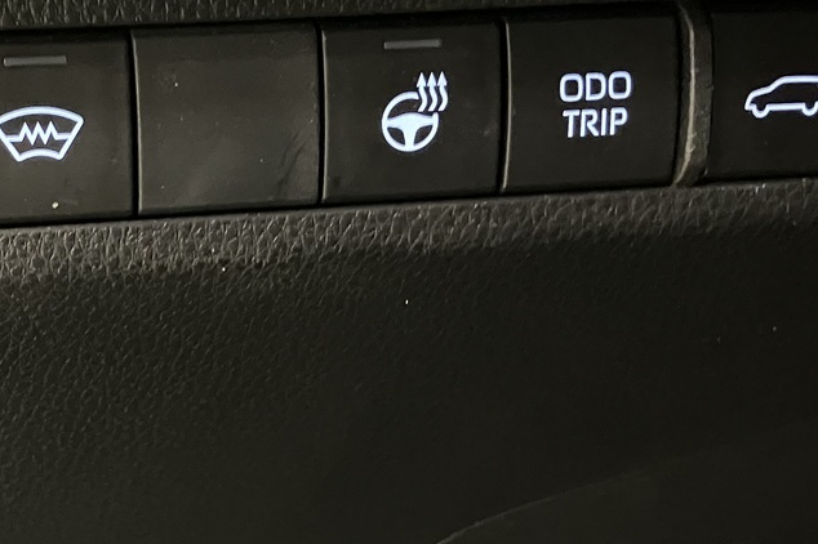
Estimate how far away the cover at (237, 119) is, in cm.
19.0
